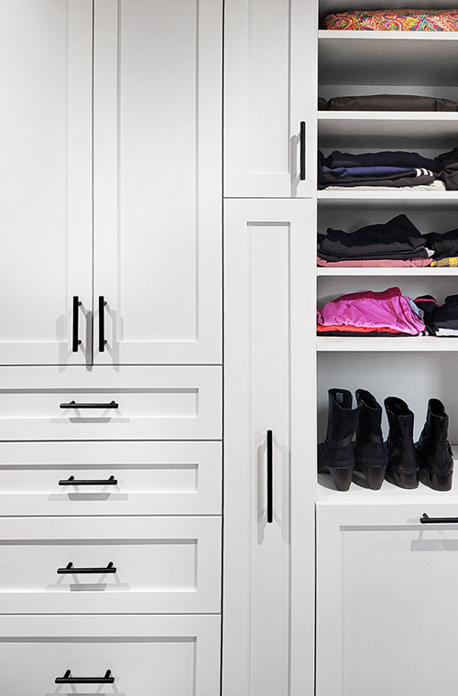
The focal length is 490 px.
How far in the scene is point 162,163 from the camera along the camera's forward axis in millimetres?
1439

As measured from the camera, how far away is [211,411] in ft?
4.79

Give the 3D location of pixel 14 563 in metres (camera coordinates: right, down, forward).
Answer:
(-0.64, 0.64, 1.46)

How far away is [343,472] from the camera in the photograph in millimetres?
1501

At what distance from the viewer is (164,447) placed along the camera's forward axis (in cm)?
146

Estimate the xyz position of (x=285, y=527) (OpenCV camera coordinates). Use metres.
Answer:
(0.17, 0.54, 1.47)

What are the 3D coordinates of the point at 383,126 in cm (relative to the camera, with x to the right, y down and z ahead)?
(51, -73, 162)

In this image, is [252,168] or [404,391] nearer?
[252,168]

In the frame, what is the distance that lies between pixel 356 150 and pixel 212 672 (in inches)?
71.9

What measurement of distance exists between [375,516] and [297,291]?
2.32 ft

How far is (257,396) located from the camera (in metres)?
1.47

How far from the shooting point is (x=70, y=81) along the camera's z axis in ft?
4.67

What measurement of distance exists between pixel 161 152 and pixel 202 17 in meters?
0.40

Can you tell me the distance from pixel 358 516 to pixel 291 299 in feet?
2.21

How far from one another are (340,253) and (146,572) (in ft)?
3.85

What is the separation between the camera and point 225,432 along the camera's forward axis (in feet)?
4.79

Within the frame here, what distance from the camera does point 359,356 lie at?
1877 mm

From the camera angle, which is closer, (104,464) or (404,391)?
(104,464)

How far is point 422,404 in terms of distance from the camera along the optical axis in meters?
1.88

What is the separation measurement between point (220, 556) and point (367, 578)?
44cm
